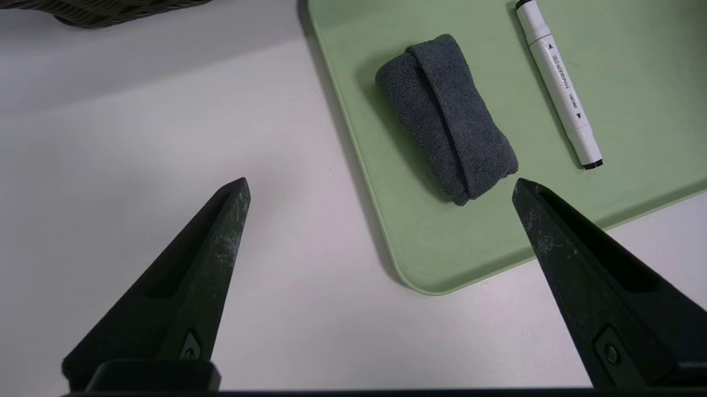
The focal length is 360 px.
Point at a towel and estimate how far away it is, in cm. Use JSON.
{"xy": [447, 116], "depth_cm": 24.3}
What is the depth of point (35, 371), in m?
0.241
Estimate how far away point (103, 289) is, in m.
0.250
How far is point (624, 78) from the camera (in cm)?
31.6
